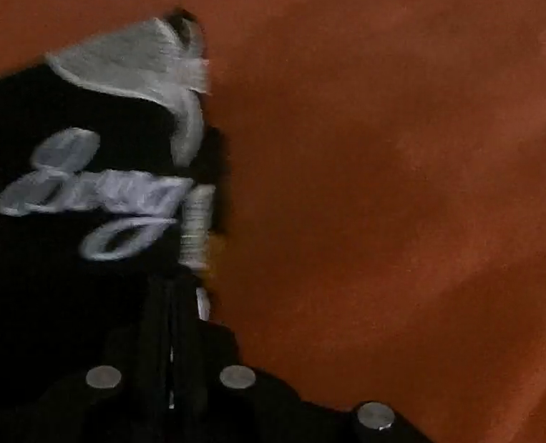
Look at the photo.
Q: Which of the two, pixel [413, 401] or pixel [234, 68], is further from the camera?
A: pixel [234, 68]
Q: Quick sanity check: pixel [354, 78] more than 53 cm out from the camera?
A: no
Q: Depth difference? pixel [519, 348] vs. pixel [294, 440]. (in centimeters) Leave out the unit.
A: 9
Q: Tell me the distance from the viewpoint to pixel [292, 432]. (in centimeters) Leave out the unit.
A: 7
